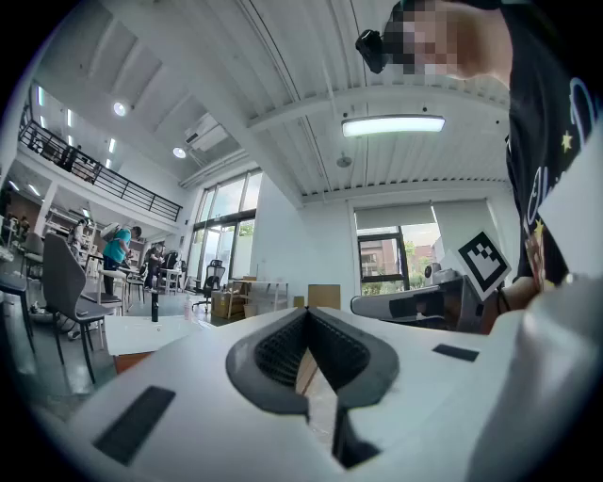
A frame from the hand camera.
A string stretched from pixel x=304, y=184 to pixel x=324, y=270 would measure one hundred seventy-two centimetres.
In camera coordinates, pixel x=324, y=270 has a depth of two hundred sixty-two centimetres.
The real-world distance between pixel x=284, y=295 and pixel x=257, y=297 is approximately sixty-five centimetres.
